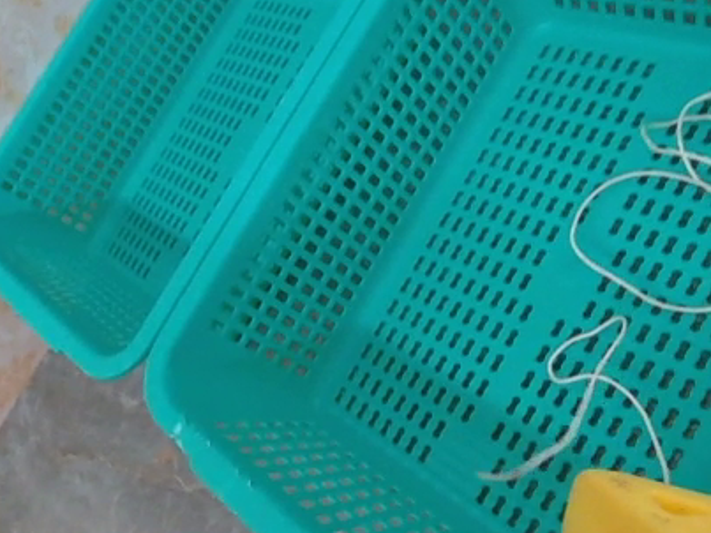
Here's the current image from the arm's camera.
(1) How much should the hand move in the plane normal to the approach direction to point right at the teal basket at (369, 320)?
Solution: right: 5.7 centimetres, then down: 15.0 centimetres
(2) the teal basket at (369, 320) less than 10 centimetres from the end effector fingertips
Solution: no
